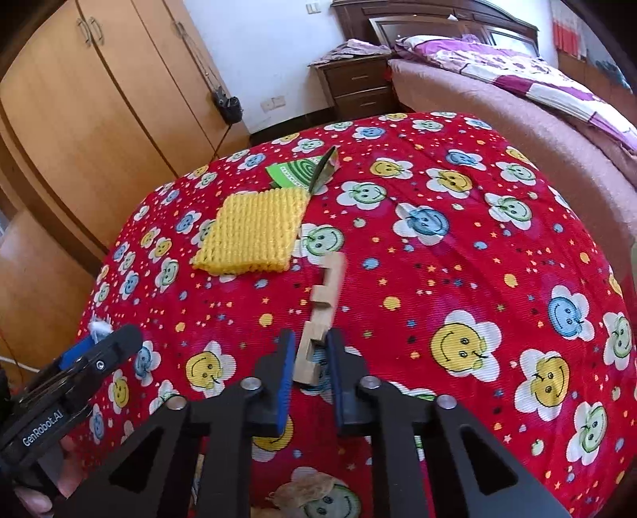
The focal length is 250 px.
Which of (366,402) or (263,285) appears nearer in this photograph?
(366,402)

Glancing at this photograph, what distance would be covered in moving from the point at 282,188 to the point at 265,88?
173.7 cm

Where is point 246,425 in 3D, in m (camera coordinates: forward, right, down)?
(0.060, -0.020, 0.045)

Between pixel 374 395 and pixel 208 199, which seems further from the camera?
pixel 208 199

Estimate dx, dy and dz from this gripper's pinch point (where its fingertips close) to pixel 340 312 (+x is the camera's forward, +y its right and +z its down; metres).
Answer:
(0.003, 0.014, -0.015)

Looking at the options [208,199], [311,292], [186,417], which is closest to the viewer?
[186,417]

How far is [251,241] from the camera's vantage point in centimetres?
17.2

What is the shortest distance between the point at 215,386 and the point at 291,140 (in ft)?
0.941

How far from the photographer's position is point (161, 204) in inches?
12.45

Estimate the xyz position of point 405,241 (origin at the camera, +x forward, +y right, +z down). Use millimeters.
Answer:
(146, 58, -20)

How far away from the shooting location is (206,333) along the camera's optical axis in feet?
0.497

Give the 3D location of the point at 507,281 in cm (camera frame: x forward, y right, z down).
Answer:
(10.6, 10.8, 0.5)

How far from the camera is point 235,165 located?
292 mm

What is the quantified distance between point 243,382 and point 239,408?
14 millimetres

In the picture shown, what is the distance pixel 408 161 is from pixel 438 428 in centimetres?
20.7

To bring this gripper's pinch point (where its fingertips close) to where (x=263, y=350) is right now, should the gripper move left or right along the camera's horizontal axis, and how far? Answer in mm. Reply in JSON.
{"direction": "left", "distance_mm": 29}

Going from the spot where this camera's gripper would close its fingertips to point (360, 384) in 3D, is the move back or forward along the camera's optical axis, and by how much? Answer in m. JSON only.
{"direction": "back", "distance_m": 0.054}

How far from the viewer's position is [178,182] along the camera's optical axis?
343 mm

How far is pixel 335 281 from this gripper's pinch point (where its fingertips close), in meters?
0.034

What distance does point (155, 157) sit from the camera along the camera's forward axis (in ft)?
1.851

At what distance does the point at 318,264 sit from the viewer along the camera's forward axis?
0.517ft

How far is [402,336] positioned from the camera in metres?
0.113

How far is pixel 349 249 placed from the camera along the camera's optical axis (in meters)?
0.157

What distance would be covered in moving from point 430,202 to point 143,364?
25.0 cm

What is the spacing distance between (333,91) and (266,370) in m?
1.579

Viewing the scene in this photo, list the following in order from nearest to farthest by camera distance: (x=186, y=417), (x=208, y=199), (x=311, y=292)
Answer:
(x=186, y=417)
(x=311, y=292)
(x=208, y=199)

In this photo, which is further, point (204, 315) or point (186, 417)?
point (204, 315)
